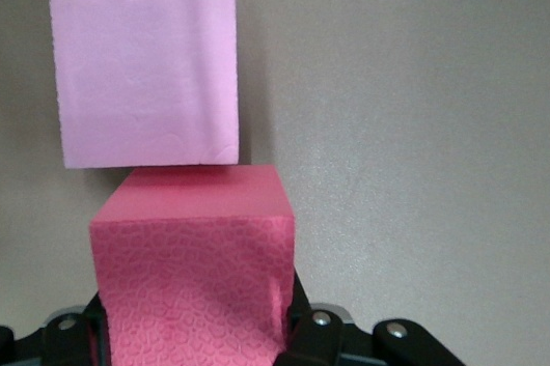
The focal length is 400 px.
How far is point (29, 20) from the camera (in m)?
0.19
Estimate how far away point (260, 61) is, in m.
0.19
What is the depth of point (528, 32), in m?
0.19
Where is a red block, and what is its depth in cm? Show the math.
Location: (193, 241)
Edges: (97, 273), (293, 273)
Size in pixels = 293 - 97 = 196 px
Real size ≈ 5.7 cm
Distance from the camera = focal length × real size / size in pixels = 400 × 5.7 / 196 = 11.6 cm
